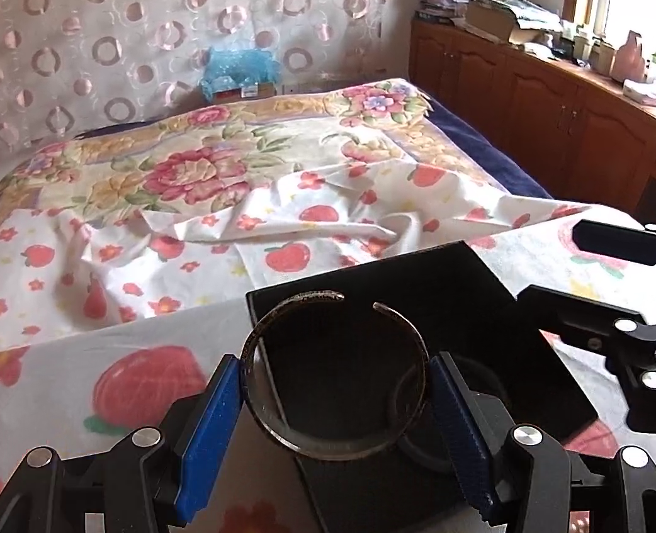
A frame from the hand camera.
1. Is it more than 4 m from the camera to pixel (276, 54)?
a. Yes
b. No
b.
